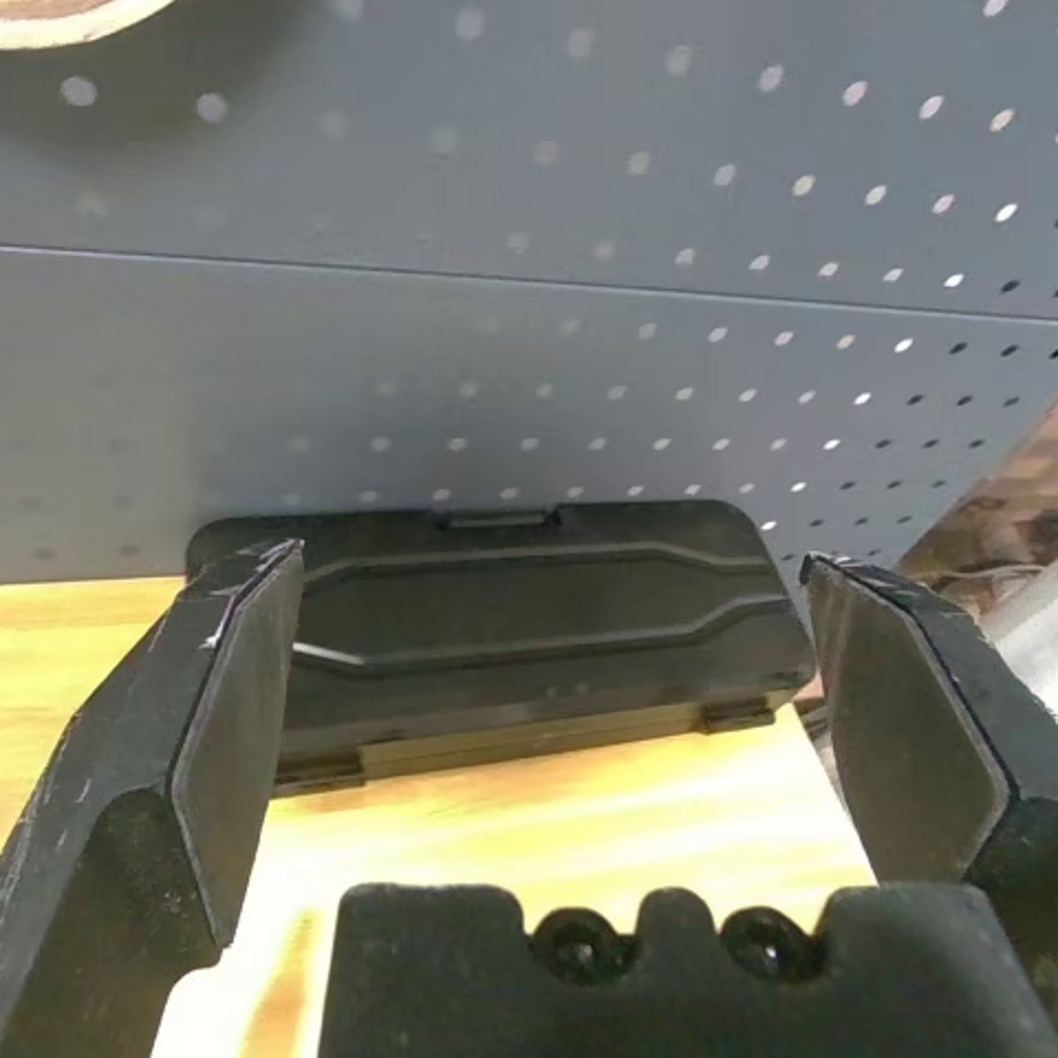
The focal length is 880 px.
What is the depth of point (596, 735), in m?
0.27
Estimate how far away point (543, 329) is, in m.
0.25
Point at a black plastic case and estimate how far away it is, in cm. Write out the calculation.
Location: (505, 633)
Edge pixels: (486, 513), (521, 755)
Apparent span = sqrt((521 - 486)^2 + (755 - 513)^2) = 245 px
True span: about 7.9 cm
Depth = focal length * true span / apparent span = 880 * 7.9 / 245 = 28.4 cm
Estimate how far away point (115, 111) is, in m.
0.17
